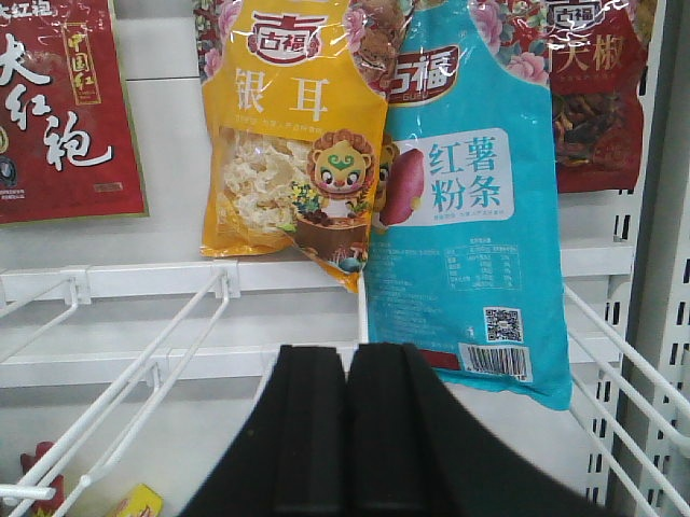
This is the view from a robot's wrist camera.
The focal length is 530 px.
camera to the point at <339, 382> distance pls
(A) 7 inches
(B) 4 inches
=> B
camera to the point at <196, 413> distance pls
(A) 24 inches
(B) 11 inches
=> A
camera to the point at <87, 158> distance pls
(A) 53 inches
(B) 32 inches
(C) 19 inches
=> C
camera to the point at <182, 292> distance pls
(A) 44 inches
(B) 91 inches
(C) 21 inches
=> C
